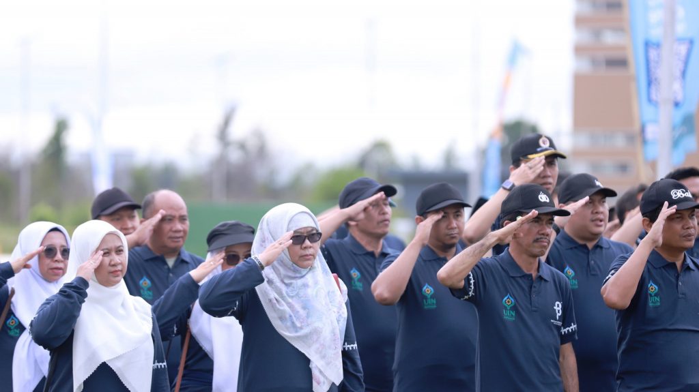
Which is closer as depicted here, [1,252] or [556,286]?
[556,286]

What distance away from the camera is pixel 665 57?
64.5ft

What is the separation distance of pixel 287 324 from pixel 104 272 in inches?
47.9

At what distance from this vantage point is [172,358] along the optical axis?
534 inches

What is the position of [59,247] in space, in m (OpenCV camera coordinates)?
(-2.08, 0.37, 13.16)

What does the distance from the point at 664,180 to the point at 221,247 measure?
124 inches

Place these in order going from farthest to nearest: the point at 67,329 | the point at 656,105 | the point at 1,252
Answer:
the point at 1,252 > the point at 656,105 > the point at 67,329

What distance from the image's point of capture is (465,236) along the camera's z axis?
13.0 m

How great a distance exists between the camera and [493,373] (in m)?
10.5

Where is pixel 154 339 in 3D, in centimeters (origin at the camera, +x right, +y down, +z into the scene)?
(-119, 88, 1123)

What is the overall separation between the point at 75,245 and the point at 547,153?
412 centimetres

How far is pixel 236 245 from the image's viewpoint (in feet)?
41.8

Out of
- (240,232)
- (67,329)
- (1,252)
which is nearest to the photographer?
(67,329)

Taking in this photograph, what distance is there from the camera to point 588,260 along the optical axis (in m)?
13.2

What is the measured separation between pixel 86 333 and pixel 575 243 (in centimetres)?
425

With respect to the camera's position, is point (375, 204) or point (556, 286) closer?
point (556, 286)

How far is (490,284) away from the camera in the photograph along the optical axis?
35.0ft

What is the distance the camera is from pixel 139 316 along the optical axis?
1117 cm

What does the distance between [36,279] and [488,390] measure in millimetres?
4067

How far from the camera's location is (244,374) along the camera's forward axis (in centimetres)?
1044

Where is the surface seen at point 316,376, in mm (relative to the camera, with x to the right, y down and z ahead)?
(-187, 1024, 10391)

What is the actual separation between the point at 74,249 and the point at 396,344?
255 cm

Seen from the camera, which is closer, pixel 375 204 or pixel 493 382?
pixel 493 382
